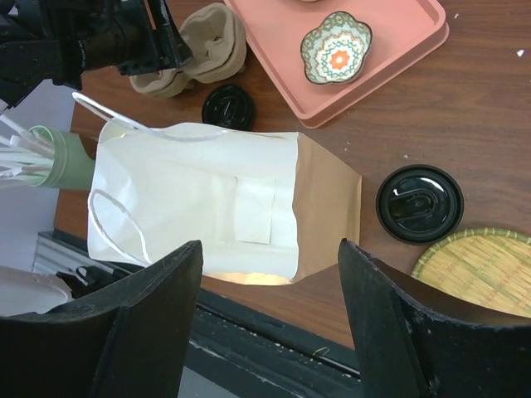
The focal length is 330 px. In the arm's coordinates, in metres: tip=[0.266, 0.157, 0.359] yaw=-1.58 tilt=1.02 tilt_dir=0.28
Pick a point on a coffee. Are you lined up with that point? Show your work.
Coffee: at (419, 203)
Spot straight below the gripper: (373, 234)
Offset right in the picture: about 0.063 m
Offset up in the picture: about 0.035 m
Picture right, in the arm's axes = (cos(yaw), sin(yaw)) = (cos(-1.58), sin(-1.58)) = (-0.009, -1.000)
Picture up, in the arm's axes = (-sin(yaw), cos(yaw)) = (1.000, -0.009)
Move = offset right * picture right + offset up * picture up = 0.063 * (-0.009, -1.000) + 0.035 * (1.000, -0.009) = (0.034, -0.063) m
Target = tip + move = (0.266, 0.157) + (0.034, -0.063) = (0.300, 0.094) m
Distance to move = sqrt(0.034^2 + (-0.063)^2) = 0.072 m
Lined up (within 0.02 m)? 0.072 >= 0.02, so no
